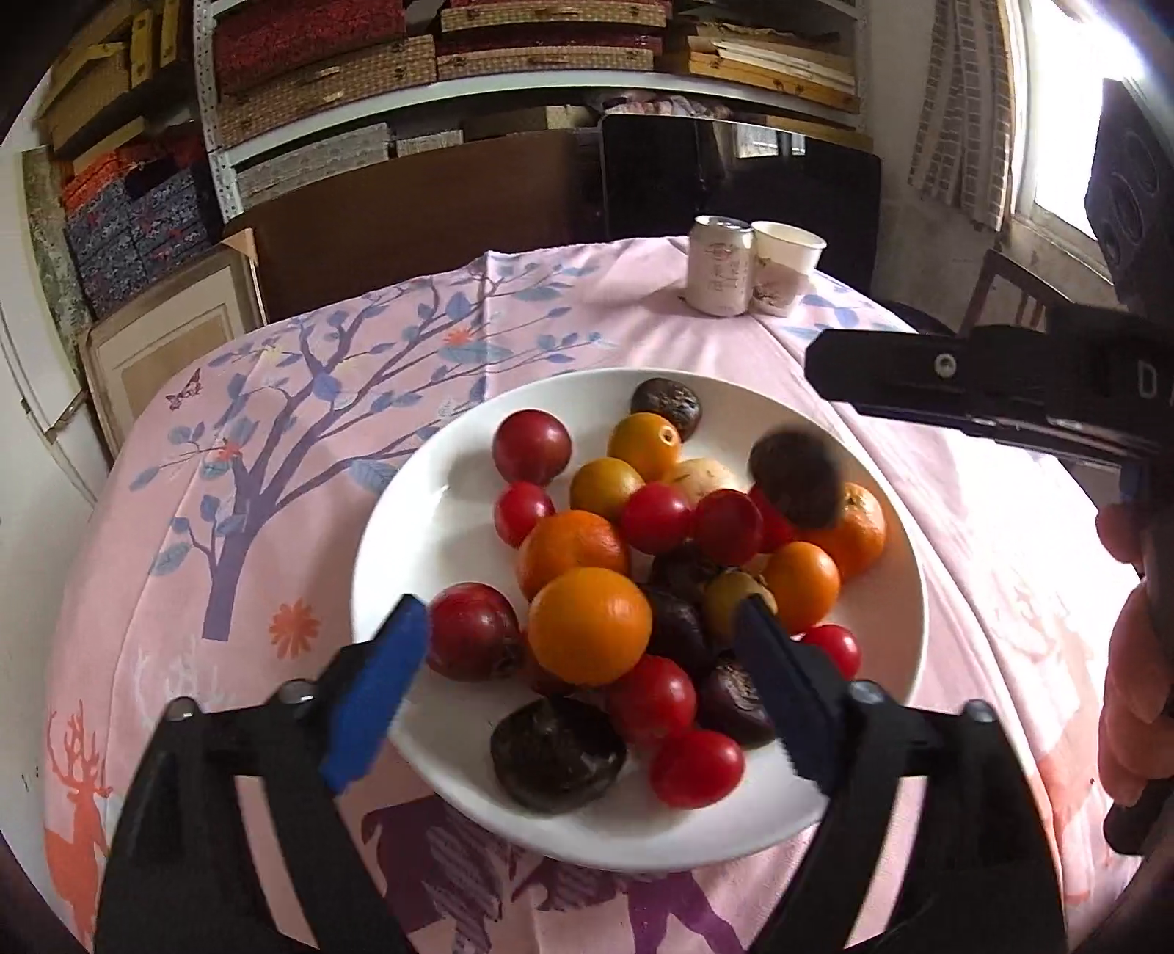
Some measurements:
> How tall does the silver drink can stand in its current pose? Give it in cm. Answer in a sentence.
As it sits, the silver drink can is 8.4 cm tall.
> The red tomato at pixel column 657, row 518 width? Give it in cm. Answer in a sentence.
For the red tomato at pixel column 657, row 518, the width is 2.8 cm.
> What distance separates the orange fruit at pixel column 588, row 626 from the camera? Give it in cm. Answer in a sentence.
In this image, the depth of the orange fruit at pixel column 588, row 626 is roughly 11.6 cm.
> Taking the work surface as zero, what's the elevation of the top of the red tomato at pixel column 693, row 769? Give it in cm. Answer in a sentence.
The top of the red tomato at pixel column 693, row 769 is 3.7 cm above the work surface.
